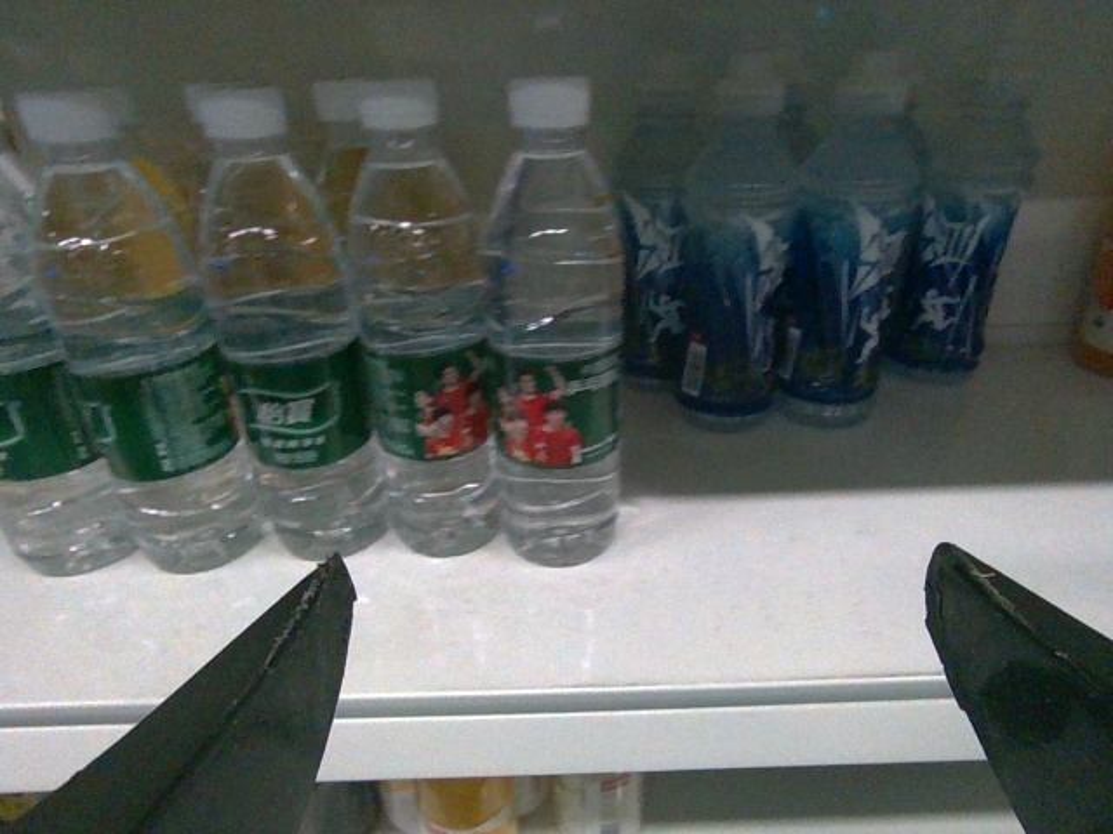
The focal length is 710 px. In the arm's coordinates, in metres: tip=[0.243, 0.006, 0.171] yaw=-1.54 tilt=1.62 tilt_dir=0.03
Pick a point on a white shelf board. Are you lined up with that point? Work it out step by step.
White shelf board: at (743, 633)
Spot straight below the gripper: below the picture
Gap right in the picture ≈ 0.068 m
Gap up in the picture ≈ 0.163 m
Picture right, in the arm's axes = (cos(yaw), sin(yaw)) = (cos(-1.54), sin(-1.54)) = (0.031, -1.000)
Picture up, in the arm's axes = (-sin(yaw), cos(yaw)) = (1.000, 0.031)
Move = gap right · picture right + gap up · picture up = 0.068 · (0.031, -1.000) + 0.163 · (1.000, 0.031) = (0.165, -0.063) m
New position = tip + move = (0.243, 0.006) + (0.165, -0.063) = (0.408, -0.057) m
Distance to move = √(0.165² + (-0.063)²) = 0.177 m
Lined up (within 0.02 m)? 0.177 ≥ 0.02, so no
